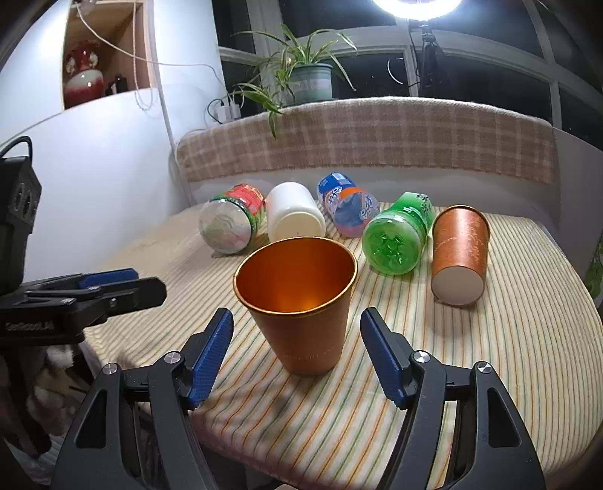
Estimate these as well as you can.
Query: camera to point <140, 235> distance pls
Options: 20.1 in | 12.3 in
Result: 20.1 in
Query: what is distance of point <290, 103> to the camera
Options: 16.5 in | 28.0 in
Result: 16.5 in
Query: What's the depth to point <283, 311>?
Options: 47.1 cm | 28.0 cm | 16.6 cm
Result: 16.6 cm
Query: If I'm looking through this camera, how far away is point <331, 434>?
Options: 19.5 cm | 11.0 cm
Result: 11.0 cm
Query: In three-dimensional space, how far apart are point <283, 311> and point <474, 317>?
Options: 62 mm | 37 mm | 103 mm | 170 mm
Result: 170 mm
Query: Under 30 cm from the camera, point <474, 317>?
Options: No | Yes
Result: Yes
